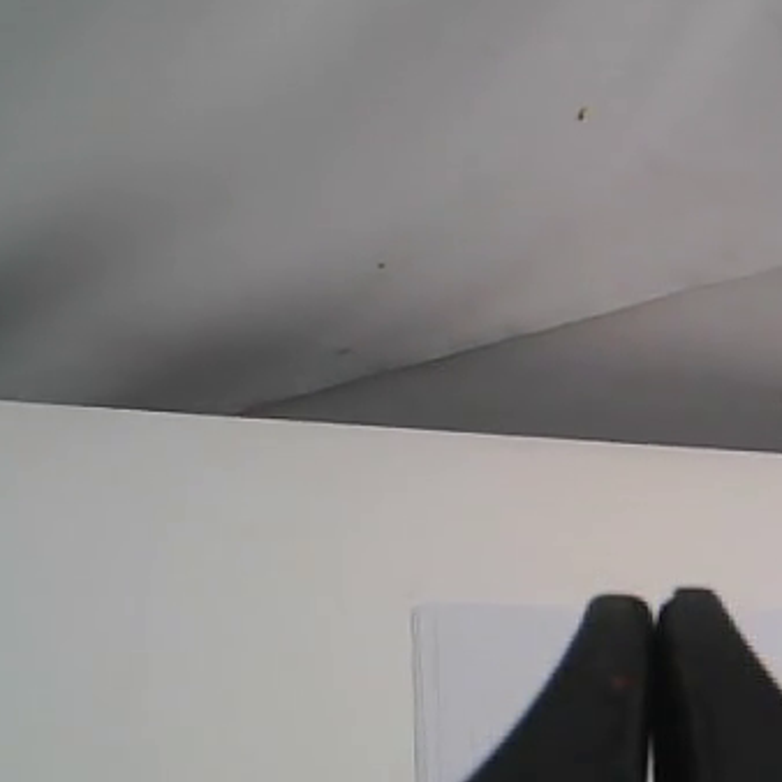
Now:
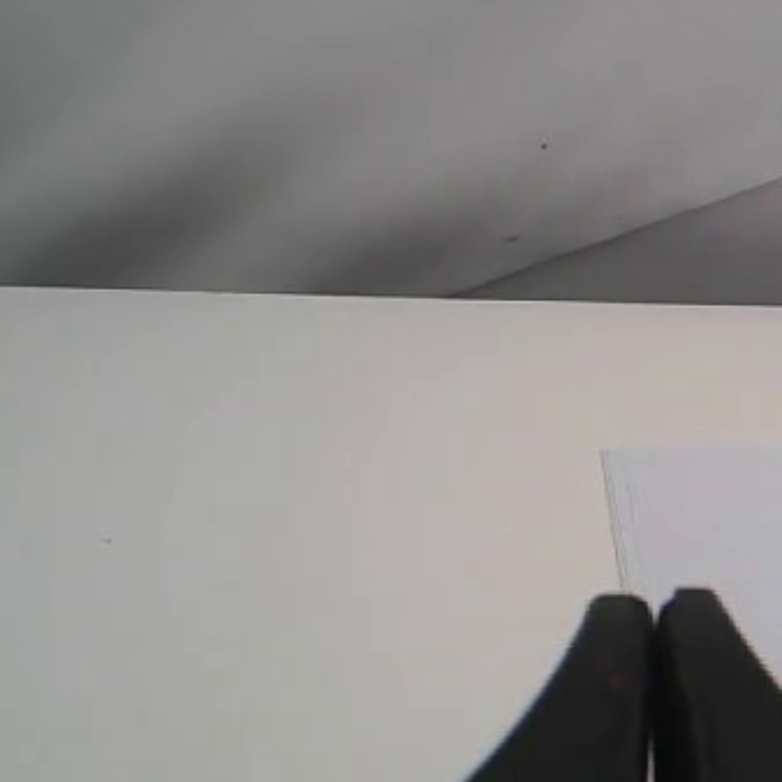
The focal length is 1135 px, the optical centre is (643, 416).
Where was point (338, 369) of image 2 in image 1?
[138, 500]
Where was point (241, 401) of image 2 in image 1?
[25, 536]
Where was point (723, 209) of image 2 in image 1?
[556, 335]
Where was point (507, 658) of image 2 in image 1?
out of view
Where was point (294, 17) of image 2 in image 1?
[122, 123]
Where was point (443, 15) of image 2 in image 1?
[280, 133]
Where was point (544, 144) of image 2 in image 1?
[379, 263]
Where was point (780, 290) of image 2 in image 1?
[610, 414]
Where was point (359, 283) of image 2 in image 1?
[174, 386]
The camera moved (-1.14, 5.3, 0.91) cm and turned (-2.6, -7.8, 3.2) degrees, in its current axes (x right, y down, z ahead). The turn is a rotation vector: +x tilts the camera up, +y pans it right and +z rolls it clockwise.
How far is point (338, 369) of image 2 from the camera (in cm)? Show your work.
In image 1: (138, 500)
Lens distortion: small
Corrected for the turn = (138, 500) rotated by (2.6, 7.8, -3.2) degrees = (318, 468)
Disparity in y = 468 - 369 = 99 px
Pixels from centre = 468 - 416 = 52 px
Depth = (focal length * move down - pixels from centre * move ahead) / disparity = (1135 * 5.3 - 52 * 0.91) / 99 = (6015.5 - 47.32) / 99 = 5968.18 / 99 = 60.3 cm
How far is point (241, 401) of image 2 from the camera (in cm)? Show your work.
In image 1: (25, 536)
Lens distortion: too large to triangulate
Depth by eye ~ 56.7 cm
